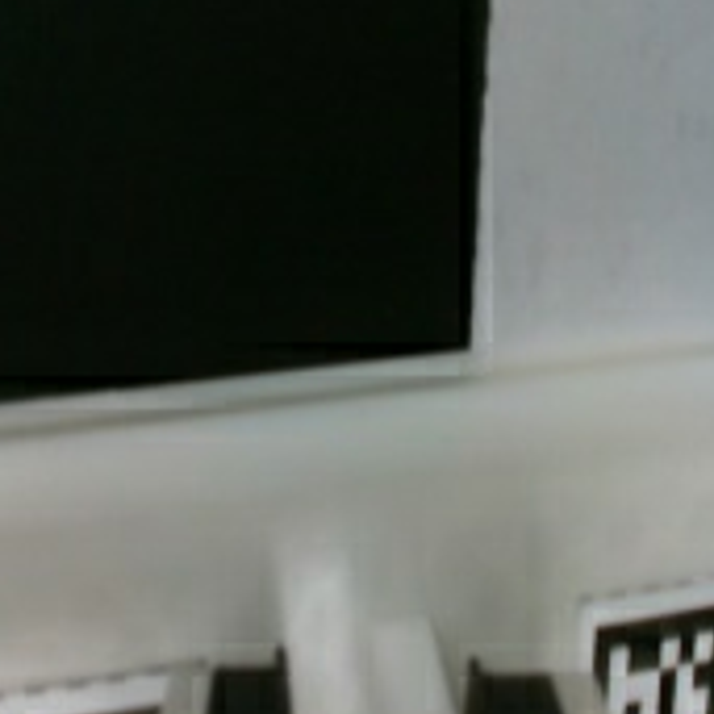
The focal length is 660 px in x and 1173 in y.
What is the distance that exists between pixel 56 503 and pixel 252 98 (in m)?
0.04

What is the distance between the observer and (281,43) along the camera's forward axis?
0.08 m

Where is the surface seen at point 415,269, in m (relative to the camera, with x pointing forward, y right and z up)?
(0.089, 0.008, 0.007)

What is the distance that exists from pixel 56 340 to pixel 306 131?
35mm

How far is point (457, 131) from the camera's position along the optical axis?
8.8 centimetres

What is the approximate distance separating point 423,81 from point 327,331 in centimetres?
2.2

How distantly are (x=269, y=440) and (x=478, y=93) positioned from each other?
38 millimetres

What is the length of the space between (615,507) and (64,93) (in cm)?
7.3

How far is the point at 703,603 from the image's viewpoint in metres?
0.10

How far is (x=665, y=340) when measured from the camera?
0.10 m

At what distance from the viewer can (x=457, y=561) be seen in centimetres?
8.1

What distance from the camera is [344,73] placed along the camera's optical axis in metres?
0.08

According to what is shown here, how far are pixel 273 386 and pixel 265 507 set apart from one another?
11 mm

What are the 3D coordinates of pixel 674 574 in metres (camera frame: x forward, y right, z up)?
(0.094, 0.044, -0.017)

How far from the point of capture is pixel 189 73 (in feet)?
0.27

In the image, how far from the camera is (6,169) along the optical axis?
79 millimetres

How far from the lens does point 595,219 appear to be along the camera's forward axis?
0.09m

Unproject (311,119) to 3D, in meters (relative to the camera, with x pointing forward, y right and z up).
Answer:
(0.084, -0.006, 0.017)
